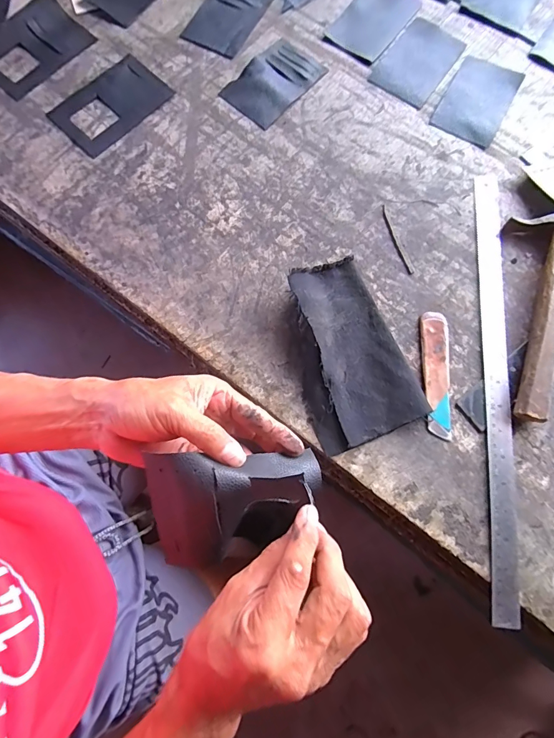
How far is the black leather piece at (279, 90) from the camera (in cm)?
47.6
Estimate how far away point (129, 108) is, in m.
0.458
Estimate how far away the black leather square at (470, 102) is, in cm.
48.3
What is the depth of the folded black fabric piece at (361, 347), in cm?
38.3
